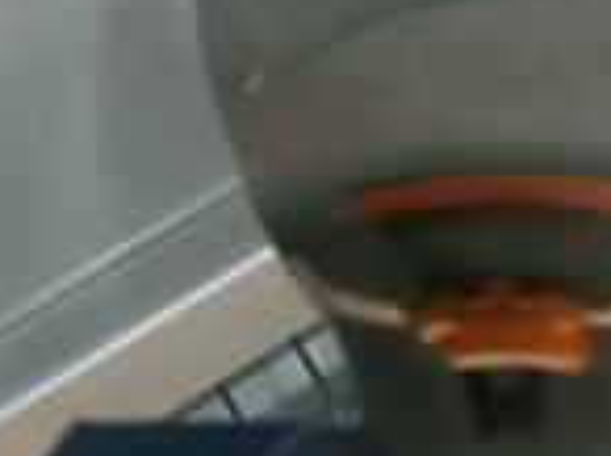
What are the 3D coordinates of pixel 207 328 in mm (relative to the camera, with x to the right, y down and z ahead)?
(-12, 13, 160)

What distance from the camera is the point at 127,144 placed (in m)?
0.157

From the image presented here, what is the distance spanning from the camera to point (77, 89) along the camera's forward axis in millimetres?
158

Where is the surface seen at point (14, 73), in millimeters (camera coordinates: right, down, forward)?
(-35, -19, 159)

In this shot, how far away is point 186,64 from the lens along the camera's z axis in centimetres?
15.8

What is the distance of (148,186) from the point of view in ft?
0.511

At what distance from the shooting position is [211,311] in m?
0.158

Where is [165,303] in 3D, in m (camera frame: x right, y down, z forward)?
(-0.017, 0.009, 0.155)

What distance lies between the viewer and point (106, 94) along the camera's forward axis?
6.22 inches

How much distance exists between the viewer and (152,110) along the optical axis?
0.157 meters

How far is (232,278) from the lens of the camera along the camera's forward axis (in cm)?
15.6

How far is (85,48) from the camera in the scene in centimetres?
15.9
